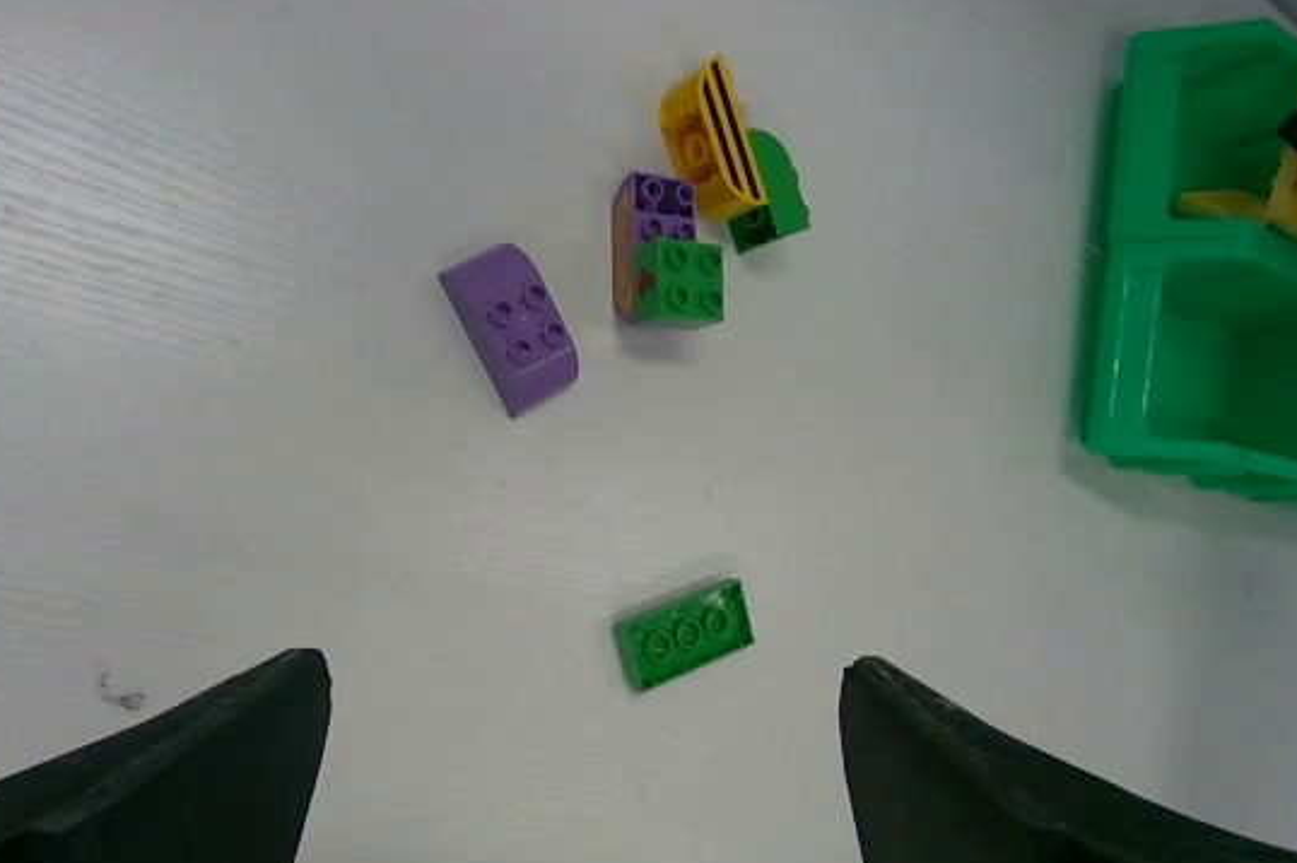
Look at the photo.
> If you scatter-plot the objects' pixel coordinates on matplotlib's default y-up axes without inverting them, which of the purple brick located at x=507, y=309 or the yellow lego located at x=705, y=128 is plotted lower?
the yellow lego
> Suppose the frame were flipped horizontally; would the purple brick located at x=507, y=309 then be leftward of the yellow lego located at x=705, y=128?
no
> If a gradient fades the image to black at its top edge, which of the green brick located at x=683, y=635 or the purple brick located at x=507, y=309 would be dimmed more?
the purple brick
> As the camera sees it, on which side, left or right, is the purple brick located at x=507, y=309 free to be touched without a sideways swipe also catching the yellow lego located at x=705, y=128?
left
